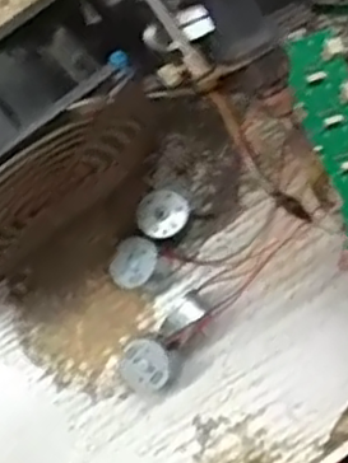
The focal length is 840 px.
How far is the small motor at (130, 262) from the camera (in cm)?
38.1
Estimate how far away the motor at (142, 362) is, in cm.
36.8
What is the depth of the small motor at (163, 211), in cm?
38.9
